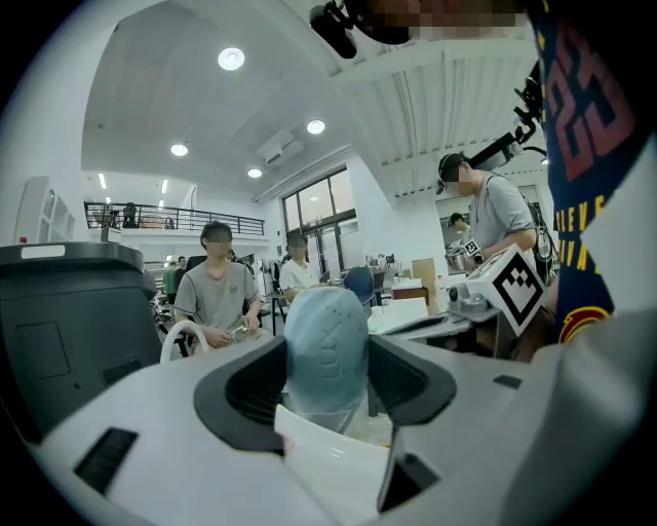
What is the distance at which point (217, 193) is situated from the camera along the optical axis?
4.798 metres

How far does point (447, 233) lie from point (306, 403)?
16.406 feet

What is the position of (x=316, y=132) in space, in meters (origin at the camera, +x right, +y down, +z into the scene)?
(-0.304, -3.886, 3.800)

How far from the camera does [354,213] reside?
502.1 centimetres

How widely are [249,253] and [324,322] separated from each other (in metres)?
6.771

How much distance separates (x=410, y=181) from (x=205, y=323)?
430.4 cm

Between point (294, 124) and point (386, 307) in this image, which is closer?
point (386, 307)

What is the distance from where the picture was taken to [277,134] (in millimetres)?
3763

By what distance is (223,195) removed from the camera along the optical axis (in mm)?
5022

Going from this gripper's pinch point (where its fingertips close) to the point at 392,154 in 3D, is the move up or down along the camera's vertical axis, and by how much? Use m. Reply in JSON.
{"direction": "up", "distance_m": 1.865}

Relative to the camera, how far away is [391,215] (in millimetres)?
4264

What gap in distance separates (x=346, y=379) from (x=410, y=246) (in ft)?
15.360

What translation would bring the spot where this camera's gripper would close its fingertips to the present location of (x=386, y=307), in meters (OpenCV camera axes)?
(0.481, 0.320, 1.089)

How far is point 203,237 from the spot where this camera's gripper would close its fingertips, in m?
1.126

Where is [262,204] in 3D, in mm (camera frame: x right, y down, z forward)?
(-3038, -2705, 6725)

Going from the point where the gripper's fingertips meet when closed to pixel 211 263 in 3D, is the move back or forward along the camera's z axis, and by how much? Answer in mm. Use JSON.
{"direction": "forward", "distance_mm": 774}

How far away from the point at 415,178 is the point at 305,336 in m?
4.072

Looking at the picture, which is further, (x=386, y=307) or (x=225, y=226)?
(x=386, y=307)

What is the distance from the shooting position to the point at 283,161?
505.8 cm

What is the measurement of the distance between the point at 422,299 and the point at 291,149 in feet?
18.728

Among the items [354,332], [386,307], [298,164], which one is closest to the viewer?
[354,332]

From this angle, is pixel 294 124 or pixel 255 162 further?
pixel 255 162

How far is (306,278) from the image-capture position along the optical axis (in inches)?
55.54

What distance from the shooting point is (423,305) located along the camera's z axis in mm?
1046

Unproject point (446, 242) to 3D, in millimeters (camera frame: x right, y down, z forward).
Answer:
(3332, -544, 3694)

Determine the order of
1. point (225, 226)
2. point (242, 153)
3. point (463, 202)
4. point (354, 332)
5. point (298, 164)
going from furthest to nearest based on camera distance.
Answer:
1. point (298, 164)
2. point (242, 153)
3. point (463, 202)
4. point (225, 226)
5. point (354, 332)

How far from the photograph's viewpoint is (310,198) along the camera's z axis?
19.231 ft
